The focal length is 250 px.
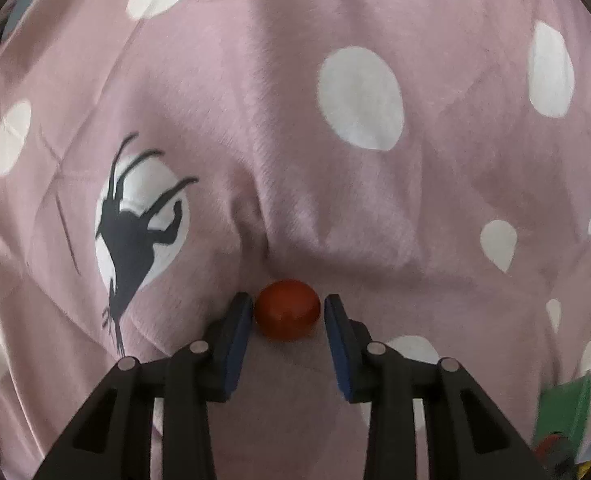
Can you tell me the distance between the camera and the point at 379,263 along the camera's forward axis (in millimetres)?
127

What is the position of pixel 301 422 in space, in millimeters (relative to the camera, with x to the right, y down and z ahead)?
(4, 96, 105)

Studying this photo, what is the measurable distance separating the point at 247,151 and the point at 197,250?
4.9 cm

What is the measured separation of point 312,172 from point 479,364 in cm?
19.8

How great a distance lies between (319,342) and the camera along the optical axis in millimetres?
127

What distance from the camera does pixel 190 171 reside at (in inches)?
4.38

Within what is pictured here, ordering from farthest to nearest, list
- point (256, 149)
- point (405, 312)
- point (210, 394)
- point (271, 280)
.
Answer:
point (405, 312) > point (271, 280) > point (256, 149) > point (210, 394)

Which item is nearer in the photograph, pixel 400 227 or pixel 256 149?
pixel 256 149

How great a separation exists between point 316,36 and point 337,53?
0.62 inches

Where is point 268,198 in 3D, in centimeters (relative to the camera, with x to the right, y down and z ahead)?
(-1.1, -1.8, 10.7)

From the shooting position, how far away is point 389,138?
0.444ft

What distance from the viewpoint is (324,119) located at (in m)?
0.118

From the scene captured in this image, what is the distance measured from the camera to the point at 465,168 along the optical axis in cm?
16.0

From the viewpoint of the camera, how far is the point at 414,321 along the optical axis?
5.74 inches

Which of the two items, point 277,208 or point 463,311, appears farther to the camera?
point 463,311

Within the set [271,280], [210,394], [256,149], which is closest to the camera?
[210,394]

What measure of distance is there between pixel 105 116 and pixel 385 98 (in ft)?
0.587

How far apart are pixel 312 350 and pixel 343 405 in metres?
0.039

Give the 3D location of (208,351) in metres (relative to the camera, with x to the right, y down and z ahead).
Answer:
(-0.029, 0.037, 0.074)

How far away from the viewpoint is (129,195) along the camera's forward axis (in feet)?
0.305

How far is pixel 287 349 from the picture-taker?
12.1cm

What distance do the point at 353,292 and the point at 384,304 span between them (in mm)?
24

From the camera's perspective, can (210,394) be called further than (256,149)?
No
